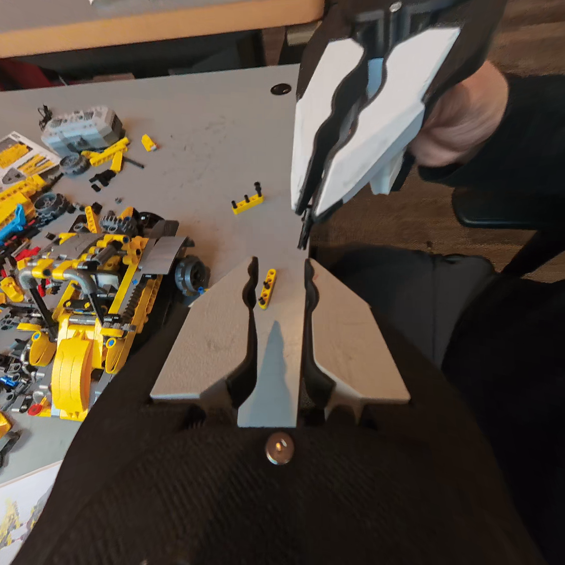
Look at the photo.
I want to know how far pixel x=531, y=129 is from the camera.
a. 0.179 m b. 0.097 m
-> a.
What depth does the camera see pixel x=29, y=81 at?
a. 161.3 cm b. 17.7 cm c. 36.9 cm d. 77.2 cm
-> a.
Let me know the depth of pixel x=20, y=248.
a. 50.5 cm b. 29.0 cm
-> b.
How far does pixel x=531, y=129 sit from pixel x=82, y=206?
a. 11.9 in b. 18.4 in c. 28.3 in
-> b.
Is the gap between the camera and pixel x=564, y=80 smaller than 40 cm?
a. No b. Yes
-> b.
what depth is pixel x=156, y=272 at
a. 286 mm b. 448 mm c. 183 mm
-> c.
